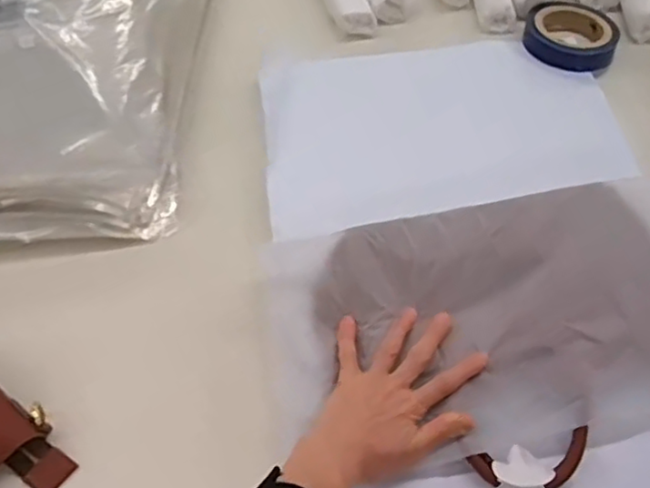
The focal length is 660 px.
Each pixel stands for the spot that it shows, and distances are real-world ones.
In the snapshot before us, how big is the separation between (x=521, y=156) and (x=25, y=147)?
1.854ft

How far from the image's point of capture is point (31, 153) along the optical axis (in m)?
0.797

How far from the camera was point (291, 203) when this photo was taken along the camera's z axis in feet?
3.037

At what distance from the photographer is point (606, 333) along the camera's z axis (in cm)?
51.2

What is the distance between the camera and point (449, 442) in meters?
0.494

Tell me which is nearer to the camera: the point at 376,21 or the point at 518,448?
the point at 518,448

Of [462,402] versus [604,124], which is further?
[604,124]

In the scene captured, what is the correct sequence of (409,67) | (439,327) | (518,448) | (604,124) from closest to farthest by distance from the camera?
(518,448) < (439,327) < (604,124) < (409,67)

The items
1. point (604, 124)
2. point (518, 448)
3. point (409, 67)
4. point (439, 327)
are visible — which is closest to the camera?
point (518, 448)

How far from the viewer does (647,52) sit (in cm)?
78.9

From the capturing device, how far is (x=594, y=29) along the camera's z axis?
827mm

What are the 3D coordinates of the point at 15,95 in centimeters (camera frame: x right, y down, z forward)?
(-33.6, -16.0, 84.6)

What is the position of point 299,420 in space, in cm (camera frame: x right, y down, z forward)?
(-1.8, 14.3, 53.1)

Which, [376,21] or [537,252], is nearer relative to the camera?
[537,252]

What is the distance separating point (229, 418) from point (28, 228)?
0.297 m

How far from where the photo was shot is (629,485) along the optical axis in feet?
1.547

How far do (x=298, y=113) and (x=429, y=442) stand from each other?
1.748 ft

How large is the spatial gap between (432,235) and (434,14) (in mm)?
399

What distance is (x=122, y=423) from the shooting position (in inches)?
23.21

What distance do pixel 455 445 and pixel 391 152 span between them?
0.493m

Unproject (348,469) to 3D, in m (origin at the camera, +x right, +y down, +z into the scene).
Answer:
(0.016, 0.154, 0.441)

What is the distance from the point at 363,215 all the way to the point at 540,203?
38.9 cm

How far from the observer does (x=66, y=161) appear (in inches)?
31.02
